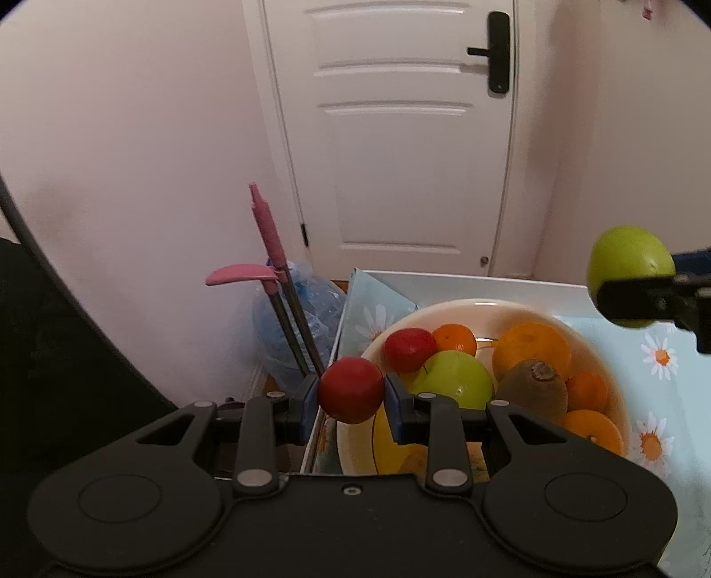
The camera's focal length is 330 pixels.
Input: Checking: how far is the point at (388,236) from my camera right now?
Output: Approximately 129.4 centimeters
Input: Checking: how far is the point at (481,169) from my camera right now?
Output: Approximately 101.0 centimeters
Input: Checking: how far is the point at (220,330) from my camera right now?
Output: Approximately 90.0 centimeters
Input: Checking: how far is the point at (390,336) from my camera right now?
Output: Approximately 22.4 centimeters
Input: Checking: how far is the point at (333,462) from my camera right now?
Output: Approximately 18.1 centimeters
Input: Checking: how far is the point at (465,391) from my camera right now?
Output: Approximately 17.8 centimeters
